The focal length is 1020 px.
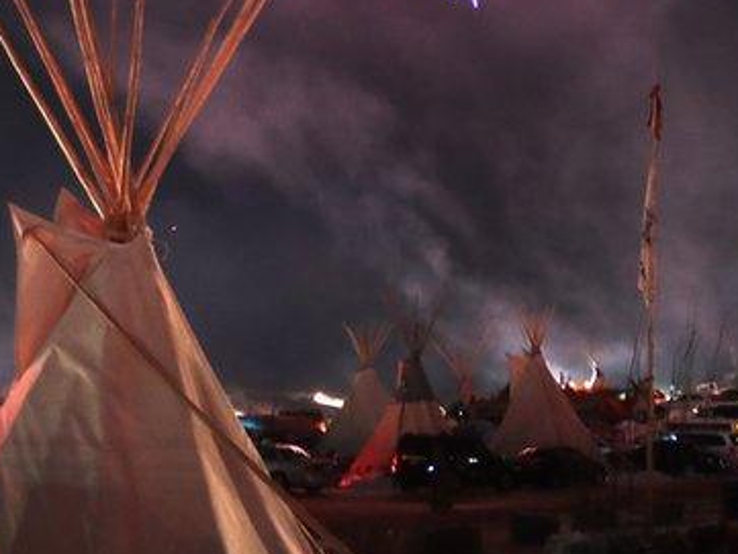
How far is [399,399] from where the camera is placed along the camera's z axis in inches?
971

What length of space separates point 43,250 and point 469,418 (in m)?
25.7

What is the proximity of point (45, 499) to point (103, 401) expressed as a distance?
0.43m

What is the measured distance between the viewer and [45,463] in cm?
446

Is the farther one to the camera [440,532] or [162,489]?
[440,532]

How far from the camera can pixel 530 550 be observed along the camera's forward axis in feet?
36.5

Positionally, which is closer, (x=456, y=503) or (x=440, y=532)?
(x=440, y=532)

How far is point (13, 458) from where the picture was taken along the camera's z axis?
177 inches

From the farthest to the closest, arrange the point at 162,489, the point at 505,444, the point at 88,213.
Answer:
the point at 505,444 > the point at 88,213 > the point at 162,489

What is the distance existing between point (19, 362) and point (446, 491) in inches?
439

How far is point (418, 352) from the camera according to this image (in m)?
26.1

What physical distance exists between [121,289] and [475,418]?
26807mm

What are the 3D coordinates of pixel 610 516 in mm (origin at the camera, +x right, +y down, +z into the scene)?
(3057, 2983, 12808)

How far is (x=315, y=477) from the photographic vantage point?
63.3 feet

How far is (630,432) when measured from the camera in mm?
23515

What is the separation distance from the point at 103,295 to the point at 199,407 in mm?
668

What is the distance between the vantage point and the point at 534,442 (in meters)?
21.8

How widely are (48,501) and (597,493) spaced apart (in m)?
14.8

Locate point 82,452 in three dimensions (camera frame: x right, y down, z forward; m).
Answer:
(-1.10, 0.68, 4.47)

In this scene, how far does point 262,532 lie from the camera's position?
4624 mm

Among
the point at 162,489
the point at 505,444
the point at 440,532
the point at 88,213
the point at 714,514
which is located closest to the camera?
the point at 162,489

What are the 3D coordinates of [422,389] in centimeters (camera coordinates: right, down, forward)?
(155, 294, 2781)

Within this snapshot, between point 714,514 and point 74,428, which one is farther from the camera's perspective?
point 714,514
